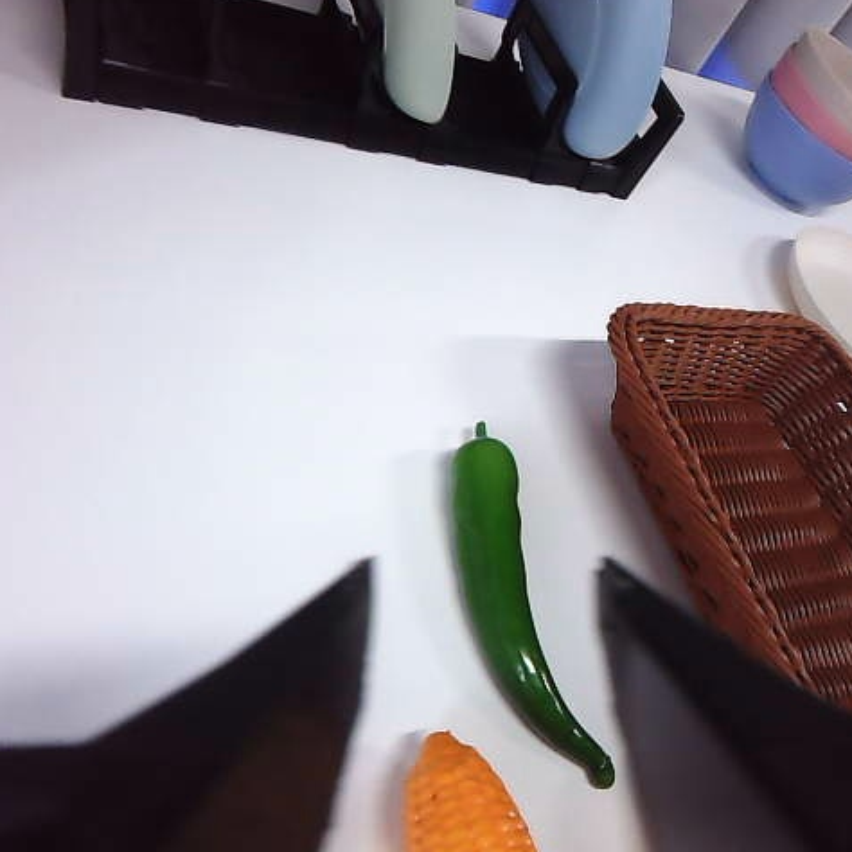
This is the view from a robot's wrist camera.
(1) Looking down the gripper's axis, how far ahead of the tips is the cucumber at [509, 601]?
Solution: 0.185 m.
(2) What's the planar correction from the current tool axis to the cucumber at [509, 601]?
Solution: Right: 0.010 m and down: 0.122 m.
